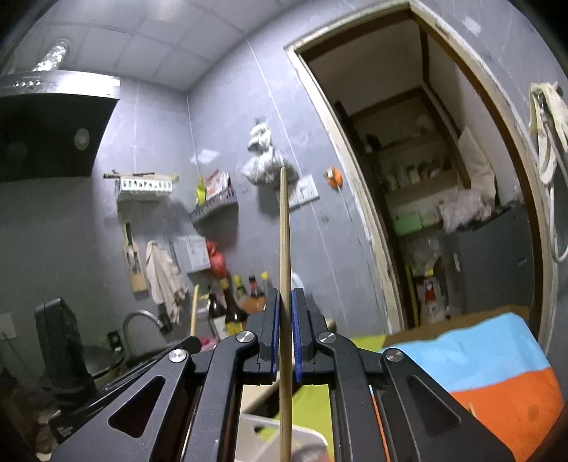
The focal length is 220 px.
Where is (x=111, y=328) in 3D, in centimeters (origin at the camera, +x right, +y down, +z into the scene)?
(-62.7, 33.6, 56.9)

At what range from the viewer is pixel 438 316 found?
1.25 m

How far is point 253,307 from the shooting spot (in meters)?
0.78

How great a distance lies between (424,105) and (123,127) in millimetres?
2303

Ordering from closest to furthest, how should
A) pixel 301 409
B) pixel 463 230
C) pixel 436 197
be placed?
pixel 301 409
pixel 463 230
pixel 436 197

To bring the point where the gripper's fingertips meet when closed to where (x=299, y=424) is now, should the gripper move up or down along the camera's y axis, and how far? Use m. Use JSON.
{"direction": "down", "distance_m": 0.291}

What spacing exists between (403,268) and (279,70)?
146.8cm

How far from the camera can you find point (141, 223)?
0.81 metres

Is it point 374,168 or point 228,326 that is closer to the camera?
point 228,326

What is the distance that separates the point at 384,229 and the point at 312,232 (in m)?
0.29

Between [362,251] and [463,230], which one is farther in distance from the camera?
[463,230]

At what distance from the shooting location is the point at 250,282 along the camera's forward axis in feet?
3.05

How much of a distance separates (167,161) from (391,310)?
4.062 ft

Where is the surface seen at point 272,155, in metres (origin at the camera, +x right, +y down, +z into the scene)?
(-0.037, -0.307, 0.784)

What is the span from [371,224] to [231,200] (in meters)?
0.60

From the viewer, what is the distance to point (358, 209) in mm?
716

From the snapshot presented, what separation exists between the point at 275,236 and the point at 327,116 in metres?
0.53

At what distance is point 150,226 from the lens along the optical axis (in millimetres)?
842

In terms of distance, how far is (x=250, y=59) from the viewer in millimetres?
887

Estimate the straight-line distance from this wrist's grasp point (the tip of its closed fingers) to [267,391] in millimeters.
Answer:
442

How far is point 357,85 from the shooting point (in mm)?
1546

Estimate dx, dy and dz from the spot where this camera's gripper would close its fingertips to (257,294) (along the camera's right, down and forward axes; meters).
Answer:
(-0.106, 0.207, 0.790)

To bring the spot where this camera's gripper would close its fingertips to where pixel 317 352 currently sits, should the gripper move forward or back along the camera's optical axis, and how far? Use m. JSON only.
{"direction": "back", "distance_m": 0.054}

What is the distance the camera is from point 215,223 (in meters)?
1.09

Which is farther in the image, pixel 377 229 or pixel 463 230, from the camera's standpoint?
pixel 463 230

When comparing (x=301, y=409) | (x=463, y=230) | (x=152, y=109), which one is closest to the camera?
(x=301, y=409)

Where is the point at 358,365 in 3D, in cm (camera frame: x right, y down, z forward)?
(2.6, 4.3, 6.1)
